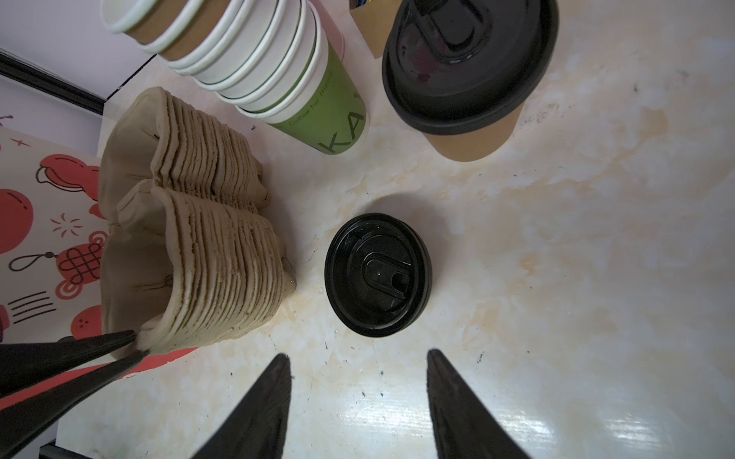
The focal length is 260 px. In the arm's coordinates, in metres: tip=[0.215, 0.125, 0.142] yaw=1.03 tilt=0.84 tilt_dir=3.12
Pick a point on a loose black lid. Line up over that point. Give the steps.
Loose black lid: at (378, 274)
Going straight down, the gripper lands at: (440, 325)
Error right in the picture ≈ -0.045 m
Error up in the picture ≈ 0.038 m
Picture right, in the arm's axes = (cos(yaw), sin(yaw)) = (cos(1.03), sin(1.03)) = (0.515, 0.857)
Picture up, in the arm's axes = (-sin(yaw), cos(yaw)) = (-0.857, 0.515)
Move = error right × picture right + error up × picture up = -0.045 × (0.515, 0.857) + 0.038 × (-0.857, 0.515) = (-0.056, -0.019) m
Target = tip + move = (0.215, 0.125) + (-0.056, -0.019) = (0.159, 0.106) m
Length of the move = √((-0.056)² + (-0.019)²) = 0.059 m
Lined up before moving (within 0.02 m)? 0.059 ≥ 0.02, so no
